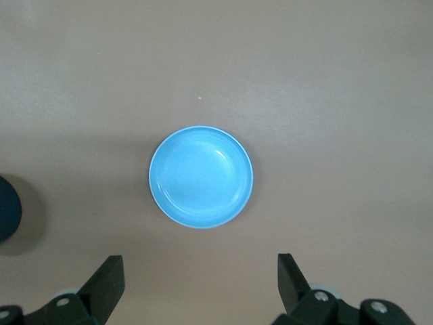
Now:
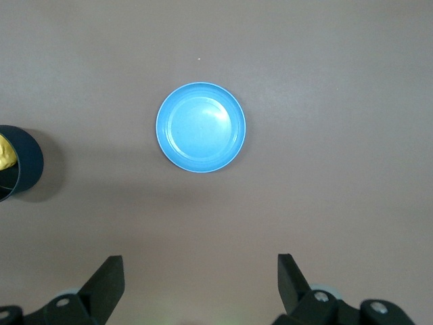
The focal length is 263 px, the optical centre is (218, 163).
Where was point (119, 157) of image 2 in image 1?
[107, 207]
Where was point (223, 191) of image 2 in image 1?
[226, 247]
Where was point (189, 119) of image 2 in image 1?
[187, 166]
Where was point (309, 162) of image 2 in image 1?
[325, 215]
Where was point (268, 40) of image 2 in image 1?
[280, 77]
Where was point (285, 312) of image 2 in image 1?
on the gripper
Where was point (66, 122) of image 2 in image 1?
[48, 167]
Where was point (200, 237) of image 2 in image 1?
[199, 298]
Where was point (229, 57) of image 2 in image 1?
[234, 97]
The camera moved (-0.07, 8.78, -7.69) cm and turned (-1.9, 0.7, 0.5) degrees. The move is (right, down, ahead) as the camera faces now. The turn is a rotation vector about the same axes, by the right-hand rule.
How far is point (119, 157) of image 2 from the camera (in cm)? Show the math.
In image 1: (107, 207)
Lens distortion: small
With the camera's turn undone = (107, 207) rotated by (1.9, -0.7, -0.5) degrees = (104, 199)
Disparity in y = 199 − 157 = 42 px
Pixels from centre = 199 − 163 = 36 px
Depth = (focal length × move down − pixels from centre × move ahead) ÷ disparity = (263 × 8.78 − 36 × (-7.69)) ÷ 42 = (2309.14 − (-276.84)) ÷ 42 = 2585.98 ÷ 42 = 61.6 cm
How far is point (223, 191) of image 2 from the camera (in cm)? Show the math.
In image 1: (226, 247)
Lens distortion: small
With the camera's turn undone = (226, 247) rotated by (1.9, -0.7, -0.5) degrees = (223, 237)
Disparity in y = 237 − 191 = 46 px
Pixels from centre = 237 − 163 = 74 px
Depth = (focal length × move down − pixels from centre × move ahead) ÷ disparity = (263 × 8.78 − 74 × (-7.69)) ÷ 46 = (2309.14 − (-569.06)) ÷ 46 = 2878.2 ÷ 46 = 62.6 cm
